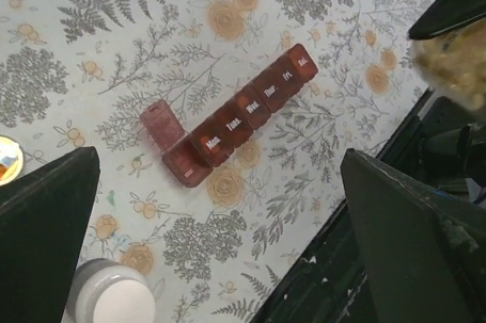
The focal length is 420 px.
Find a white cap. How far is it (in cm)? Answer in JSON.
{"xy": [124, 309], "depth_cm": 25.3}
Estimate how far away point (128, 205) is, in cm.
35.4
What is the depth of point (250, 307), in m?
0.384
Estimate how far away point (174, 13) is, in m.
0.416
